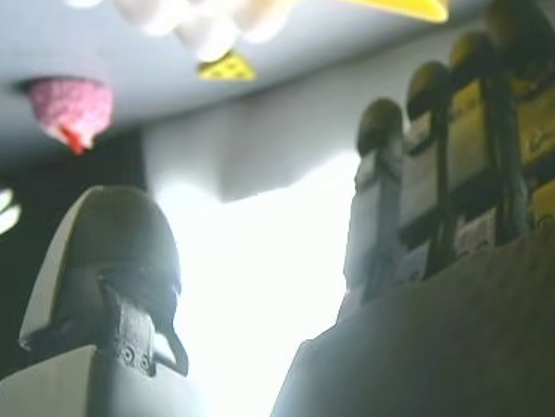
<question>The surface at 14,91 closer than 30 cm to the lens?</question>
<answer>No</answer>
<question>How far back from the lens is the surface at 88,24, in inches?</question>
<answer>14.6 in</answer>
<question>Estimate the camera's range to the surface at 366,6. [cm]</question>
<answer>37.2 cm</answer>
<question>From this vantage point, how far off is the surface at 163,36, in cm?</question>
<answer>39.7 cm</answer>
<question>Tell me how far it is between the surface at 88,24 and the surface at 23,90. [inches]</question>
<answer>5.6 in</answer>
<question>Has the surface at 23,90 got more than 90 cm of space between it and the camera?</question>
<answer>No</answer>
